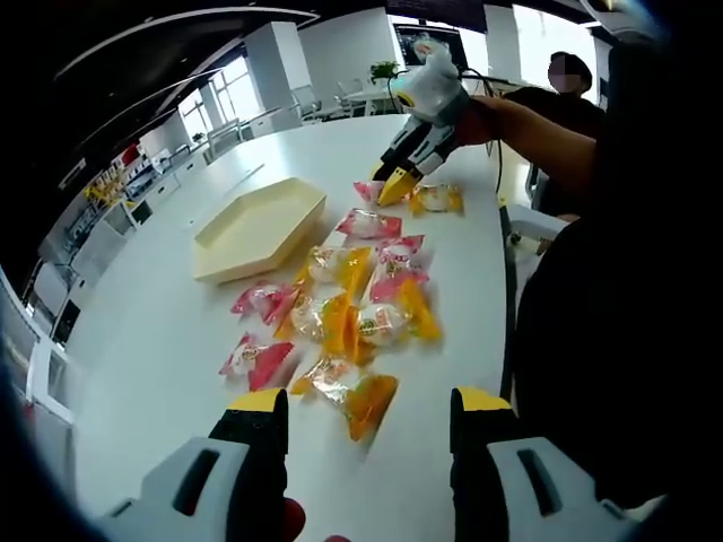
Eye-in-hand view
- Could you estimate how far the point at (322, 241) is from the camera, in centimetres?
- About 27.4 cm.
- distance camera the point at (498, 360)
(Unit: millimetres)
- I'd say 148 mm.
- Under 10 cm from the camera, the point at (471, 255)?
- No.
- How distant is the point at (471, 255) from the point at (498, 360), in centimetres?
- Roughly 10.9 cm.
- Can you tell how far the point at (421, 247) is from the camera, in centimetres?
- Roughly 23.8 cm from the viewpoint.
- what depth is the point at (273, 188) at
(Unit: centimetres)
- Roughly 35.1 cm from the viewpoint.
